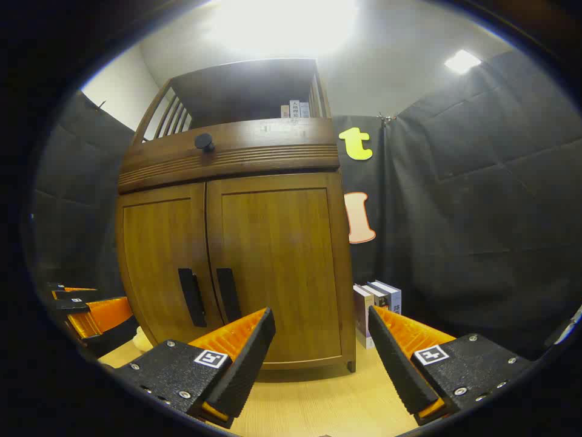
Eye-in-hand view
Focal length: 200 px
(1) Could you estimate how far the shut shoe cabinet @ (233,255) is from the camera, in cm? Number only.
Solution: 36.0
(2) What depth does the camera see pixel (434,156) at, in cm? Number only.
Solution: 70.4
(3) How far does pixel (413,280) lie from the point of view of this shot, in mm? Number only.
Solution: 791
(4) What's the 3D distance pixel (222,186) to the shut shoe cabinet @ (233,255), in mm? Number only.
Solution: 156
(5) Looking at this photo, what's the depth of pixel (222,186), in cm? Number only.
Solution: 37.4
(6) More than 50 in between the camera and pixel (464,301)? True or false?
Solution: False.
